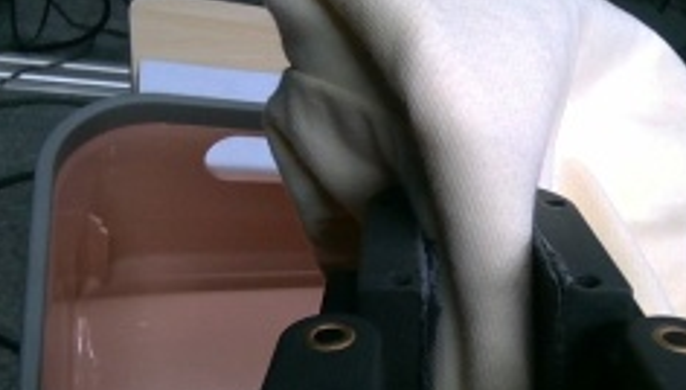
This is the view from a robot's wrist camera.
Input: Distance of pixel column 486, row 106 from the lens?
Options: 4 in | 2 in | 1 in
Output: 4 in
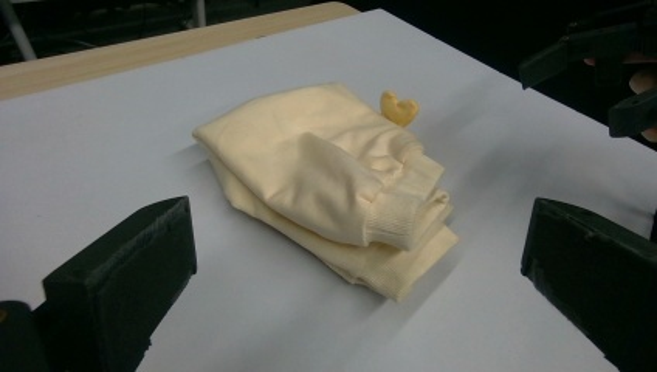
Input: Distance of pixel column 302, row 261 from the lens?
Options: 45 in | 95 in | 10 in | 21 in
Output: 10 in
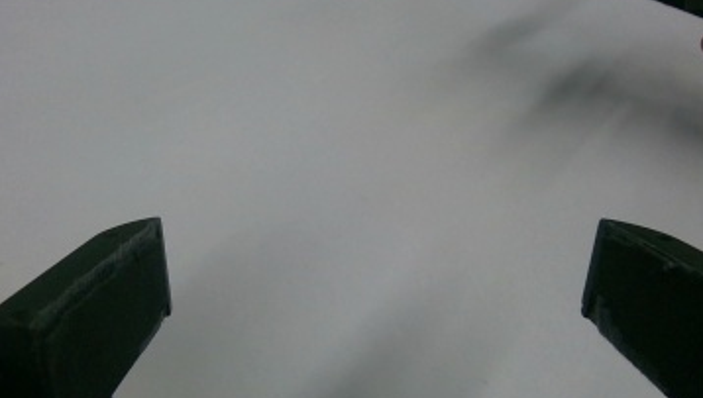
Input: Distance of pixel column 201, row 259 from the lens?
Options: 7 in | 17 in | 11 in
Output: 7 in
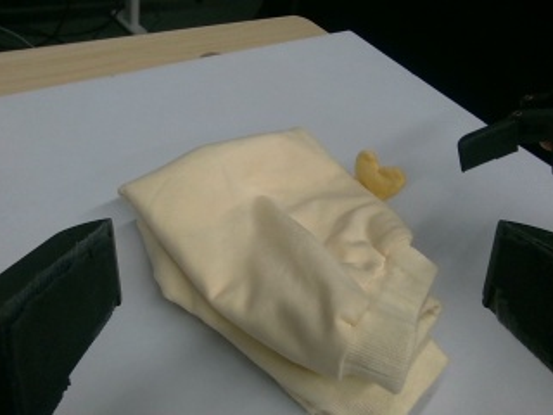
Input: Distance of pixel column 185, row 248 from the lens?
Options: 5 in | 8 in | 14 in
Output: 8 in
